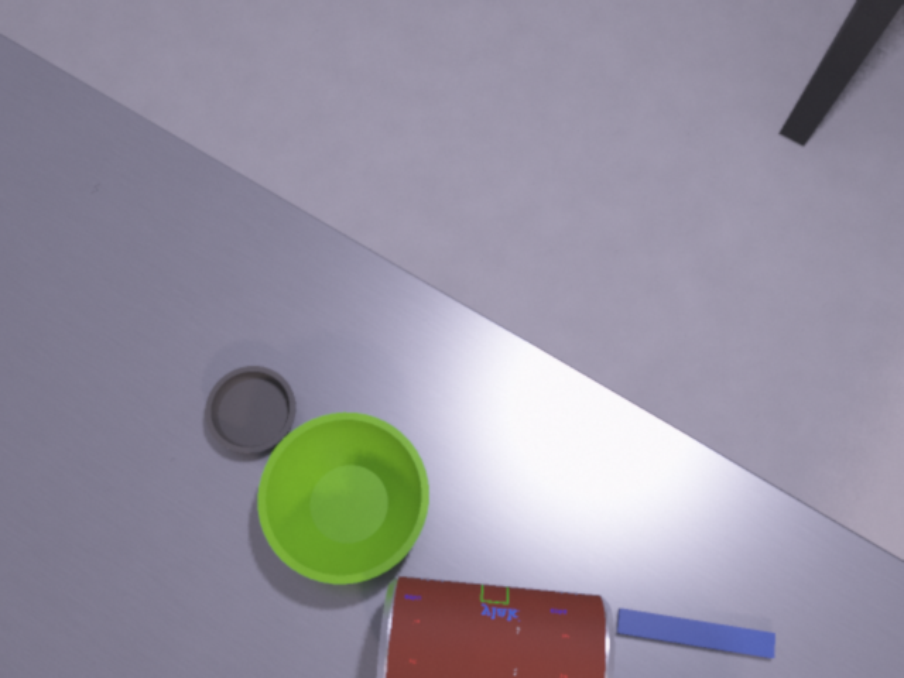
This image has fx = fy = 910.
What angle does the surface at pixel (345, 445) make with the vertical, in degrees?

38

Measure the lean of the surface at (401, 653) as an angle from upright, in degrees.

76

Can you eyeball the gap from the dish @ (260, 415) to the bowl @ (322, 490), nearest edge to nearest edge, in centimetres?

1.7

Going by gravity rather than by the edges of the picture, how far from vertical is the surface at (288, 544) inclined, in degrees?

32

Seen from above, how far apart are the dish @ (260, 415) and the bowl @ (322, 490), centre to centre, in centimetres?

8.5

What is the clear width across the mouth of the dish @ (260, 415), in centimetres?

4.9

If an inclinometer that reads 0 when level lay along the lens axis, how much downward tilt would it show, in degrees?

70

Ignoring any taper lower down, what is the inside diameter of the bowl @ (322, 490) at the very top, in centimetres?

9.0

